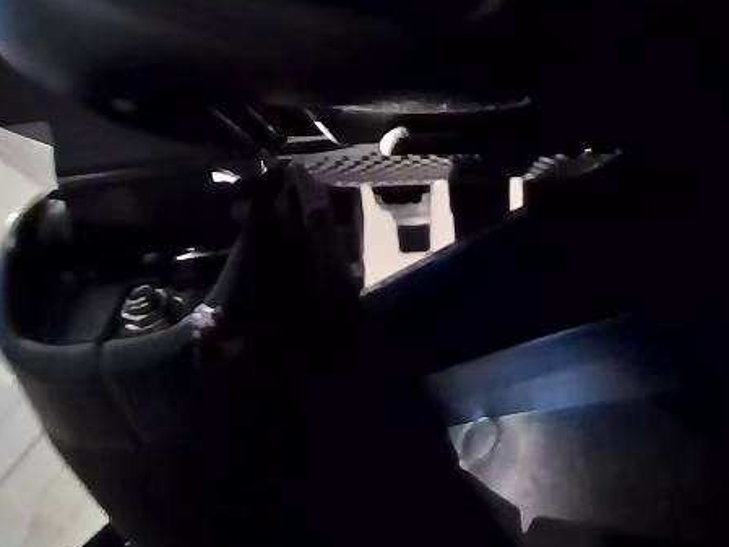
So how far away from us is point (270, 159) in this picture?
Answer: about 63 mm
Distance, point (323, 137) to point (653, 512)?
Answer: about 69 mm
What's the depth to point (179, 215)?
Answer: about 64 mm
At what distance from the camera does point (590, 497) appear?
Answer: about 69 mm
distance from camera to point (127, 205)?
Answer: about 63 mm
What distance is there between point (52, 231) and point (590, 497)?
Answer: about 82 mm
